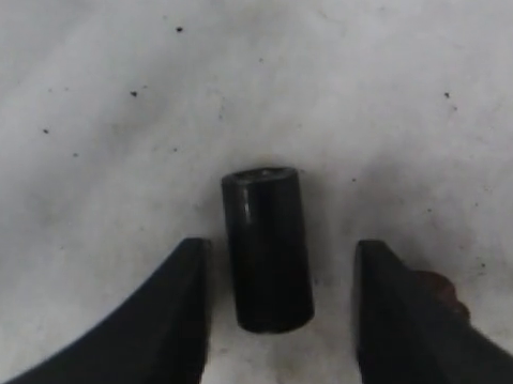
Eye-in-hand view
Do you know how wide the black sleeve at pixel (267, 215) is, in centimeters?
1.8 cm
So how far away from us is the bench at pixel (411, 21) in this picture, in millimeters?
137 mm
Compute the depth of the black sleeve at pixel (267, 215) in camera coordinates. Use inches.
4.7 in
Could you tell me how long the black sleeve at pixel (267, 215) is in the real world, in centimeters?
3.8 cm
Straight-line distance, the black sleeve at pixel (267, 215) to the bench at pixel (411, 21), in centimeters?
6.3 cm
